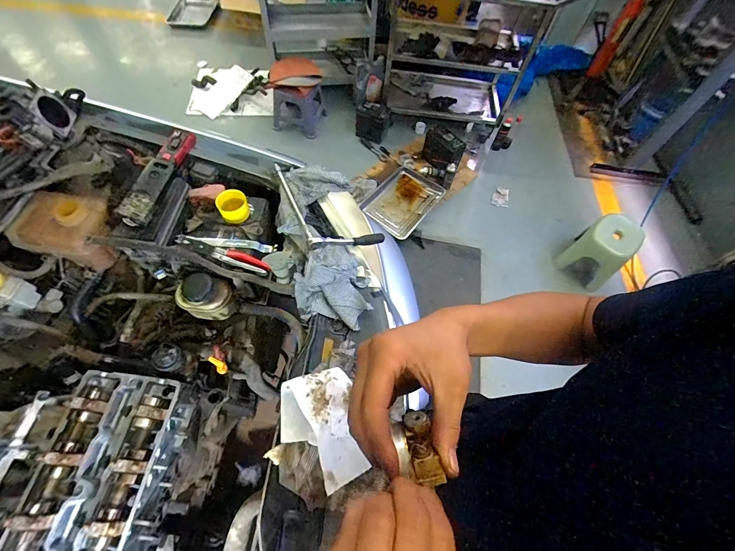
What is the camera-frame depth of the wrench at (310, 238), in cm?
88.5
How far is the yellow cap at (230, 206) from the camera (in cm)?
83.8
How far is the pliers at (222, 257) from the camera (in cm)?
78.1
